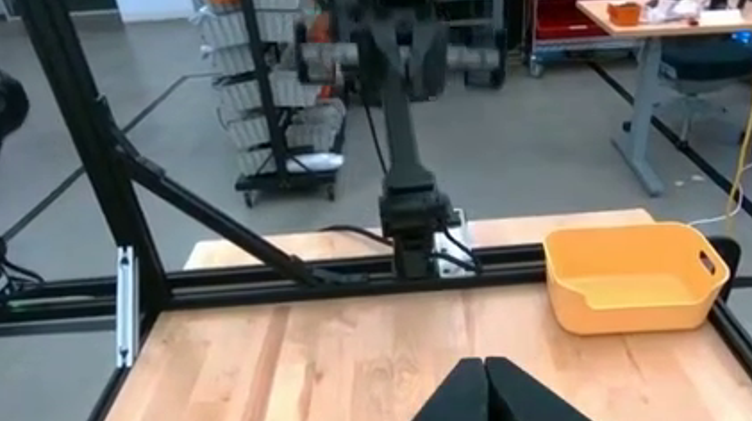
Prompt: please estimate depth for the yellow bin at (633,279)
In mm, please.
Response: 764 mm

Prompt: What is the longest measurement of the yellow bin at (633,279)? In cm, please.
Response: 20.8 cm

